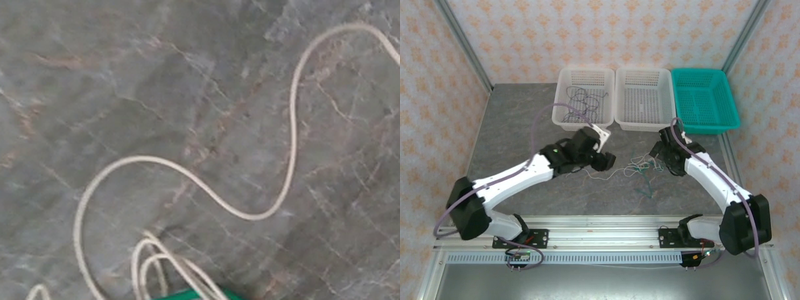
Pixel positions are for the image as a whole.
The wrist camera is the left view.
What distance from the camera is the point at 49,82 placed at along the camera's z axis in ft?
0.702

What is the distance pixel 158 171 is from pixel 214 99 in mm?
34

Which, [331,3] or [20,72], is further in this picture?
[20,72]

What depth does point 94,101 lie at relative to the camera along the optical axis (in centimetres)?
20.7

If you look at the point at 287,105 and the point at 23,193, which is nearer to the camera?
the point at 287,105

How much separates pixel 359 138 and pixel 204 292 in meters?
0.077

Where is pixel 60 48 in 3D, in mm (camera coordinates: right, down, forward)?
(-53, -38, 214)

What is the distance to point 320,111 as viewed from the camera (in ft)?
0.589

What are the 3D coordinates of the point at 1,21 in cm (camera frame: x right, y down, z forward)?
(-7.6, -4.9, 22.2)

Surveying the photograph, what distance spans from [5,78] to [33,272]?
77mm

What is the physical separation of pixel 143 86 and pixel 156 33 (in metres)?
0.020

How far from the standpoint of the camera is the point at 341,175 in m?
0.175

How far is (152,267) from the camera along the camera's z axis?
19.5cm

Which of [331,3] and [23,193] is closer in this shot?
[331,3]

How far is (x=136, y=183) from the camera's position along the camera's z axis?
200 mm

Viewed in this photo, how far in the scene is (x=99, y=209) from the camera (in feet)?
0.668

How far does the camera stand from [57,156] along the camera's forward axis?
211mm
